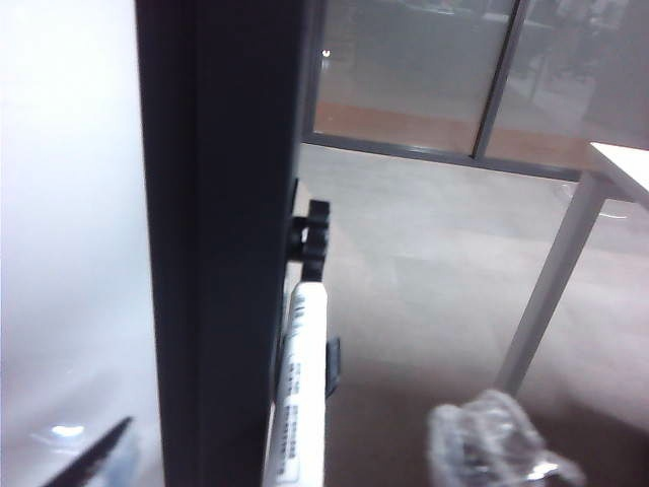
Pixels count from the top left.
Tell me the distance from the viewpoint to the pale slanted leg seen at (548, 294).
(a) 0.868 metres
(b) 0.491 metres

(a) 0.868 metres

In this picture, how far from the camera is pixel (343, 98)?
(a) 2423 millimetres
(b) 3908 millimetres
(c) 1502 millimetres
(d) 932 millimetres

(a) 2423 millimetres

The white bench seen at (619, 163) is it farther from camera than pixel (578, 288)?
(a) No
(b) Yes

(a) No

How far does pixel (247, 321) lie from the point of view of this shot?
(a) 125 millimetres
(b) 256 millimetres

(a) 125 millimetres

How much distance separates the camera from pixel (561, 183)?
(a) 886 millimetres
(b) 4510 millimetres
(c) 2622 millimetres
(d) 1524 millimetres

(c) 2622 millimetres

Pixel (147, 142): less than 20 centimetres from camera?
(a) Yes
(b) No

(a) Yes

